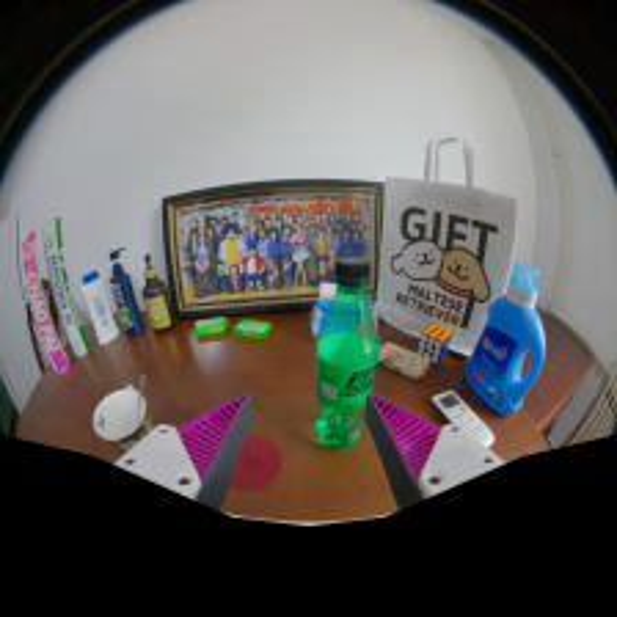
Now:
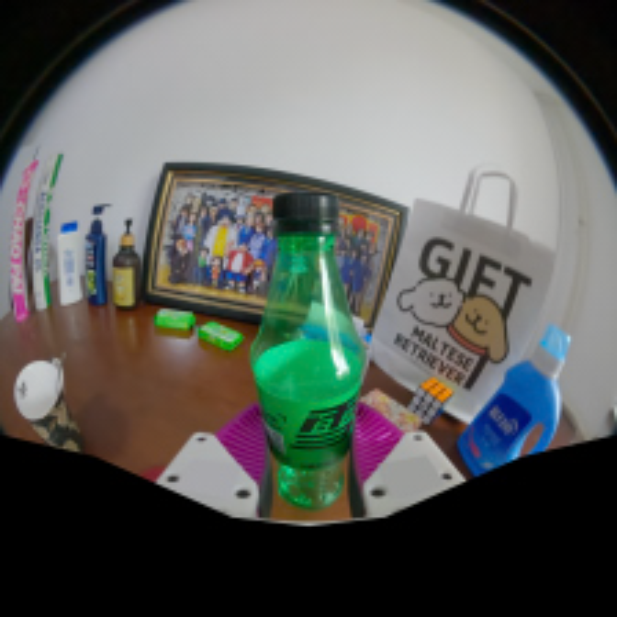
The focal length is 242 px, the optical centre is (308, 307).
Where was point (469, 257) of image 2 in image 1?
[440, 218]
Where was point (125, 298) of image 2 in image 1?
[162, 322]
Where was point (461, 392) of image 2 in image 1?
[459, 331]
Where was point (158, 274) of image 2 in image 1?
[184, 293]
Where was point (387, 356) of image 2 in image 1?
[392, 313]
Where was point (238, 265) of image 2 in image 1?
[252, 268]
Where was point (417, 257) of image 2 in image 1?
[398, 227]
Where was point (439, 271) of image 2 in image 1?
[418, 234]
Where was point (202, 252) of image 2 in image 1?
[218, 265]
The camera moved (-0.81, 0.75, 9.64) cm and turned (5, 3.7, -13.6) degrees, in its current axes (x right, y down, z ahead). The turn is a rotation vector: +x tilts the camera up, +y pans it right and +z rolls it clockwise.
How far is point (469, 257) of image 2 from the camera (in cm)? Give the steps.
In image 1: (440, 218)
Lens distortion: too large to triangulate
Depth by eye ≈ 33.7 cm
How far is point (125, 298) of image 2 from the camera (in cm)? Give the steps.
In image 1: (162, 322)
Lens distortion: too large to triangulate
Depth by eye ≈ 42.5 cm
